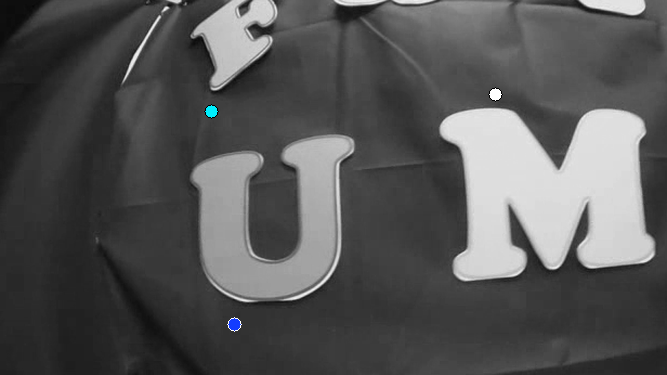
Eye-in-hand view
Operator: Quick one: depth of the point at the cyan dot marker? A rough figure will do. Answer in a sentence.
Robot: From the look of it, the point at the cyan dot marker is 65 centimetres from the camera.
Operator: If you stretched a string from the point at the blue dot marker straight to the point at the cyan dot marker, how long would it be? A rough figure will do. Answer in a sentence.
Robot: The distance from the point at the blue dot marker to the point at the cyan dot marker is 44 centimetres.
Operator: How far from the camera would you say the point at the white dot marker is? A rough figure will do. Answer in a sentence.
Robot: The distance from the camera to the point at the white dot marker is 50 centimetres.
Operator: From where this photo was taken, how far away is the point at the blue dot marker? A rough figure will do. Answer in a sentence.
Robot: From the lens, the point at the blue dot marker is about 53 centimetres away.
